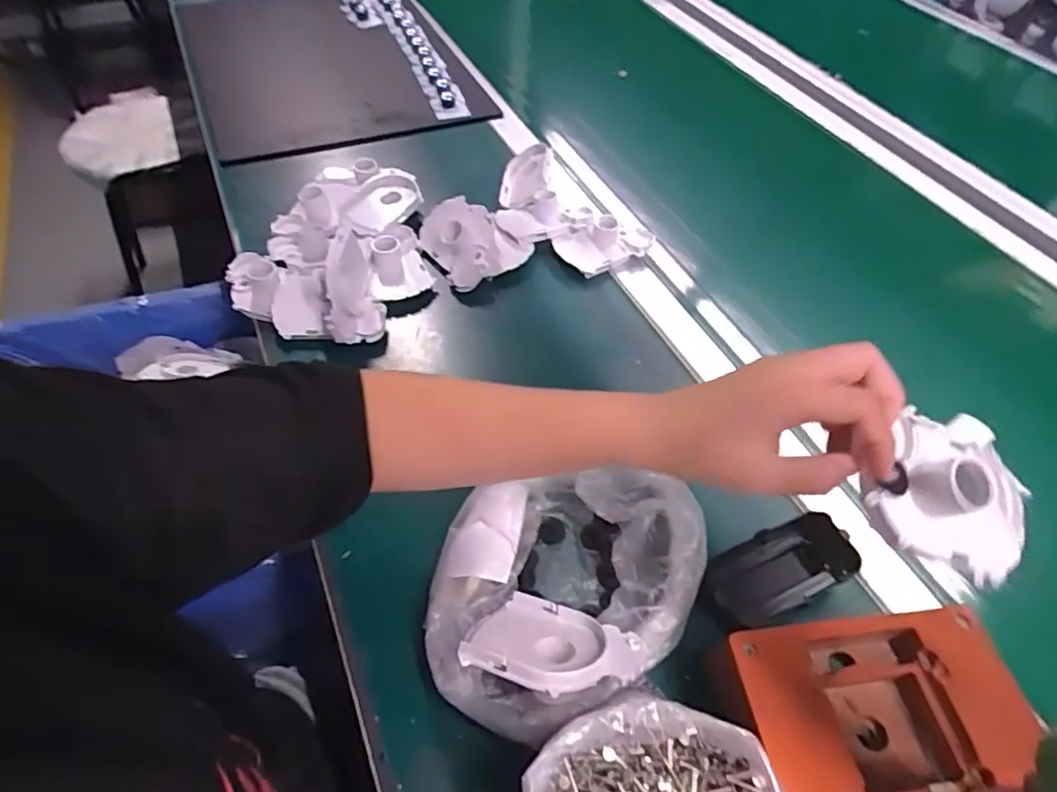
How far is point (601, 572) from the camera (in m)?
0.36
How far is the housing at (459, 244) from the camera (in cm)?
62.4
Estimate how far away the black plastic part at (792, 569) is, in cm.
42.6
